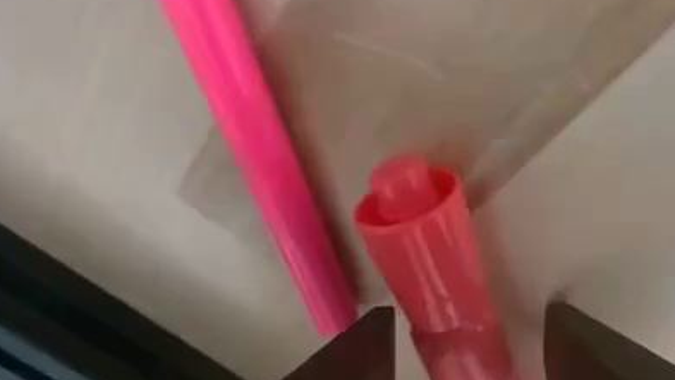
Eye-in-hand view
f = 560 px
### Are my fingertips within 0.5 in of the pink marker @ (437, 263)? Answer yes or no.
no

